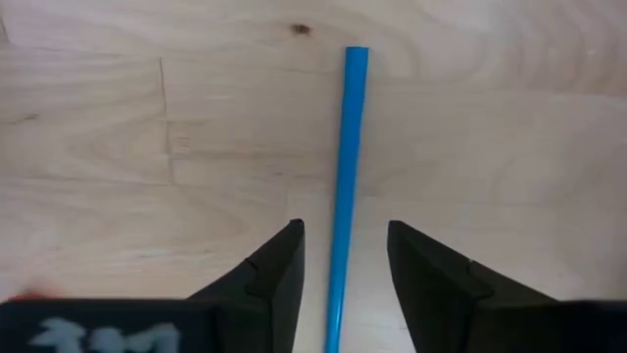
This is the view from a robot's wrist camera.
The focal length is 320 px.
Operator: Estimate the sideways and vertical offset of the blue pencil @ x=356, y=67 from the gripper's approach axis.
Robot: Right: 0.3cm, then up: 5.3cm
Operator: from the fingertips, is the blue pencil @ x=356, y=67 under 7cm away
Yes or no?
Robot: Yes
